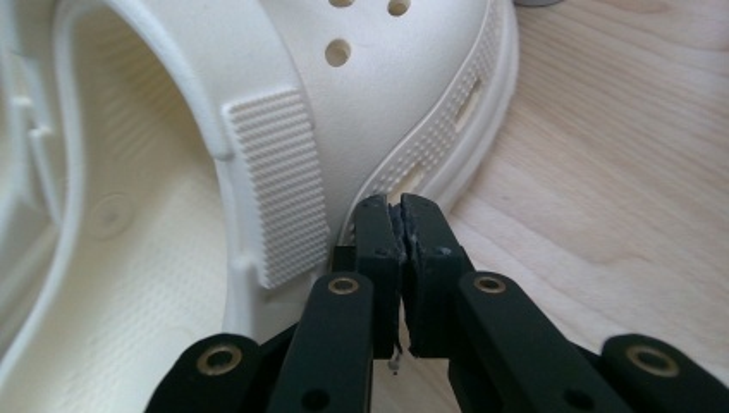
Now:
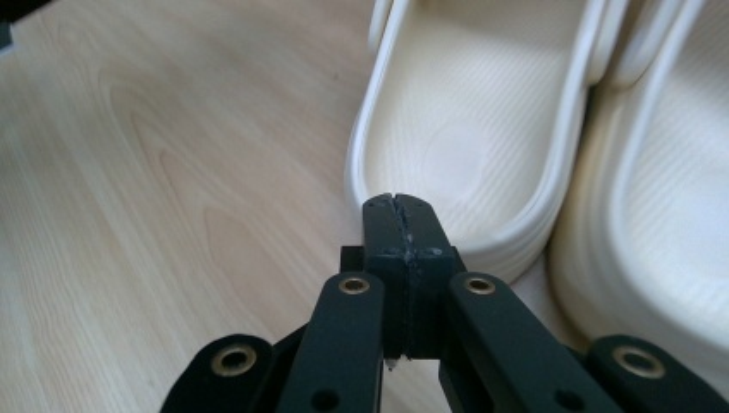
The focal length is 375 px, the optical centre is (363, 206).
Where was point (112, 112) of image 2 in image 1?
out of view
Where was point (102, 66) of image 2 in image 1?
out of view
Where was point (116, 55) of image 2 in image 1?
out of view
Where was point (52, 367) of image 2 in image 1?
out of view
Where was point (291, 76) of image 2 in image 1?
out of view
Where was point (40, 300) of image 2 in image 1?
out of view
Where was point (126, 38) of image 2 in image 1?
out of view
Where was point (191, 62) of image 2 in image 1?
out of view
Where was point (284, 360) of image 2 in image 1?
on the gripper
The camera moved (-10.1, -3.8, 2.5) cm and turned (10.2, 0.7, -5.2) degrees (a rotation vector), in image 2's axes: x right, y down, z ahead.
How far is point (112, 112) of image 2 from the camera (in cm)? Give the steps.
Same point in image 1: out of view, so can't triangulate
Depth ≈ 25.7 cm
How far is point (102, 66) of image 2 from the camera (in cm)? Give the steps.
Same point in image 1: out of view, so can't triangulate
Depth ≈ 28.7 cm
